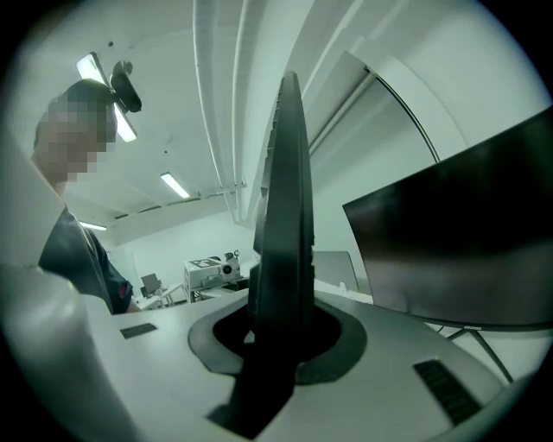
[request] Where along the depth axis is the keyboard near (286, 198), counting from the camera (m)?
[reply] 0.076
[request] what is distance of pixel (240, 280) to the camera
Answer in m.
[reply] 0.214
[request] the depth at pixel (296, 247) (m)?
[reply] 0.066
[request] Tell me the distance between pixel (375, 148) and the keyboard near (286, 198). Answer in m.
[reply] 0.769
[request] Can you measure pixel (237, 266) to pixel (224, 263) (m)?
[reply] 0.025
